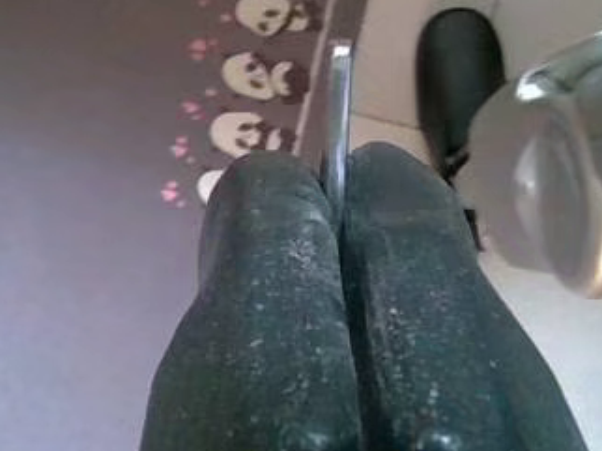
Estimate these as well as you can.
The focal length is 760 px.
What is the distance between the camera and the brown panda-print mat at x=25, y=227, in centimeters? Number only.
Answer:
67.4
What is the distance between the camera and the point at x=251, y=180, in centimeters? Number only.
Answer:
8.3
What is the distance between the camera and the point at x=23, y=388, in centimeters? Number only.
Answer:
71.6
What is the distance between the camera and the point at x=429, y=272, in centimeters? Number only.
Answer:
6.8
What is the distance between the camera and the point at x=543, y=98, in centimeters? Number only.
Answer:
28.4
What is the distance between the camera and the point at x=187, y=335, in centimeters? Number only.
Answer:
6.4
